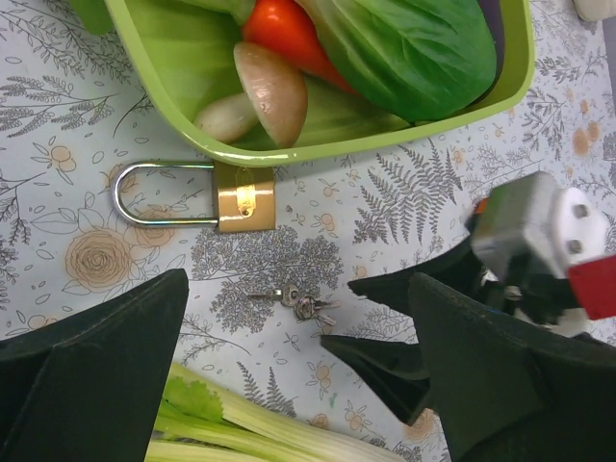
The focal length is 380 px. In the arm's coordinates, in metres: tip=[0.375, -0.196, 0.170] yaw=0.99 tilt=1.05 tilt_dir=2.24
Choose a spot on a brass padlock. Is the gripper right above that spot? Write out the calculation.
Brass padlock: at (244, 207)
Where the gripper would land: (201, 274)
Gap right in the image ~ 0.025 m
Gap up in the image ~ 0.049 m
Image right, in the arm's axes = (cos(yaw), sin(yaw)) = (cos(0.99), sin(0.99)) = (0.549, 0.836)
Image up, in the arm's axes = (-sin(yaw), cos(yaw)) = (-0.836, 0.549)
Move = gap right * image right + gap up * image up = 0.025 * (0.549, 0.836) + 0.049 * (-0.836, 0.549) = (-0.027, 0.048) m
Goal = tip + move = (0.375, -0.196) + (-0.027, 0.048) = (0.348, -0.148) m
Length of the move = sqrt((-0.027)**2 + 0.048**2) = 0.055 m
Lined up (within 0.02 m)? 0.055 >= 0.02, so no
